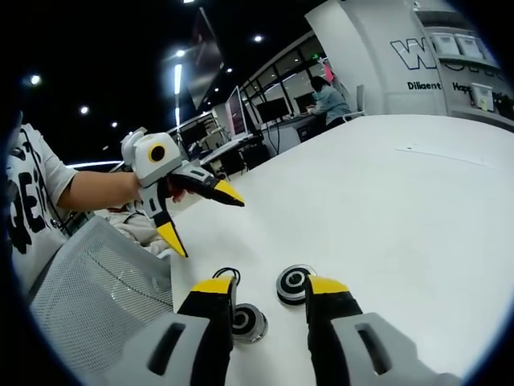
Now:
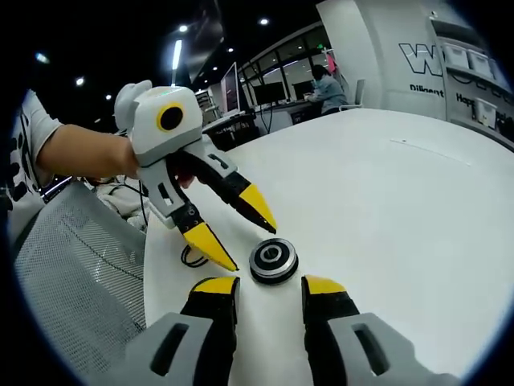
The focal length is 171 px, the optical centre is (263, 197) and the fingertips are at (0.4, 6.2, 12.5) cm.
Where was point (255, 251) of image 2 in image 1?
[281, 277]
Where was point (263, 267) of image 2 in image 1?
[289, 291]
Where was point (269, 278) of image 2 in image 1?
[295, 300]
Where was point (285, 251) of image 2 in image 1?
[307, 275]
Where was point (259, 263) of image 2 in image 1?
[285, 288]
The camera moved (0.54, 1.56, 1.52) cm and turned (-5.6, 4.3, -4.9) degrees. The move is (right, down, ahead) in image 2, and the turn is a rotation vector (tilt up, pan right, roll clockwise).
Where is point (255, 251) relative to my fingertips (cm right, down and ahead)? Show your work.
Same point in image 1: (281, 277)
Lens distortion: small
Corrected for the turn = (281, 277) rotated by (5.6, -4.3, 4.9) degrees = (262, 258)
Disparity in x = 262 - 255 = 7 px, too small to triangulate
Estimated depth ≈ 15.0 cm
Right of the camera ≈ -0.7 cm
Down from the camera ≈ 4.9 cm
From the fingertips = (right, down, depth) - fingertips = (-0.7, 4.9, 15.0) - (0.4, 6.2, 12.5) = (-1.1, -1.3, 2.5) cm
Is that point where the fingertips would close? no
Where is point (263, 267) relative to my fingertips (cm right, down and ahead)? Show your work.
Same point in image 1: (289, 291)
Lens distortion: too large to triangulate
Estimated depth ≈ 13.4 cm
Right of the camera ≈ 0.0 cm
Down from the camera ≈ 5.8 cm
From the fingertips = (right, down, depth) - fingertips = (0.0, 5.8, 13.4) - (0.4, 6.2, 12.5) = (-0.4, -0.4, 0.9) cm
Is that point where the fingertips would close? maybe
